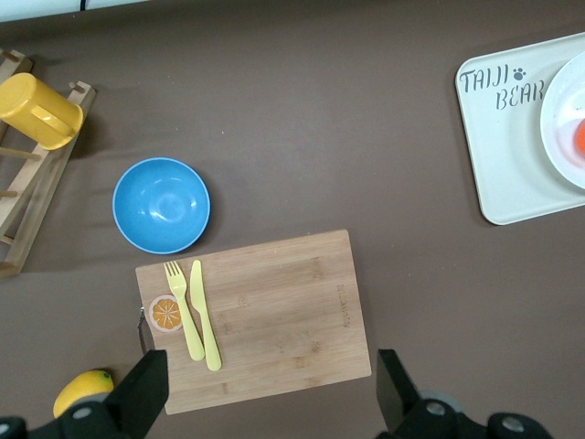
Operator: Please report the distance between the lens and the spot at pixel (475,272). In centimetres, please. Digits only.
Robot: 57.2
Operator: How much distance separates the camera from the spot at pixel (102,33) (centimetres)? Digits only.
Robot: 52.7
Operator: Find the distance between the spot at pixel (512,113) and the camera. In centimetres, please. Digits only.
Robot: 56.0
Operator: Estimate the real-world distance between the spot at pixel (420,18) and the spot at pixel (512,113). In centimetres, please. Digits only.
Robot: 21.0
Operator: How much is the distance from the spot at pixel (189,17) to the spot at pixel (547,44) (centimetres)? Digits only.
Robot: 55.9
